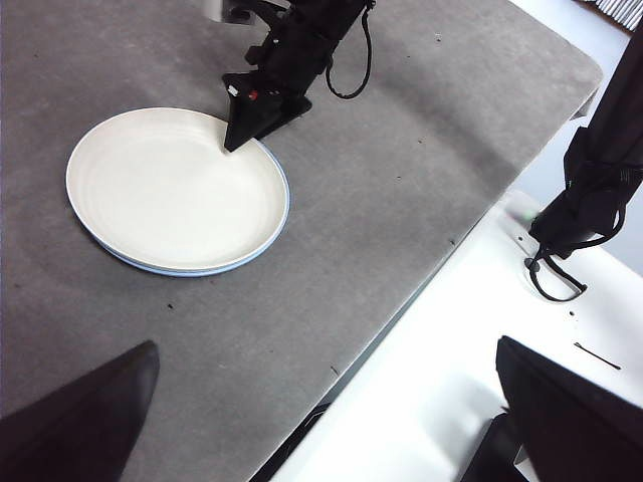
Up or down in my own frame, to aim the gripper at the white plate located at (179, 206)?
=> down
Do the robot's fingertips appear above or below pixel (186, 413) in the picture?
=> above
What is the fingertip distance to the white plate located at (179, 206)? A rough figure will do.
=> 0.38 m
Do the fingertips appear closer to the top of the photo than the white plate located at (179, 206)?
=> no
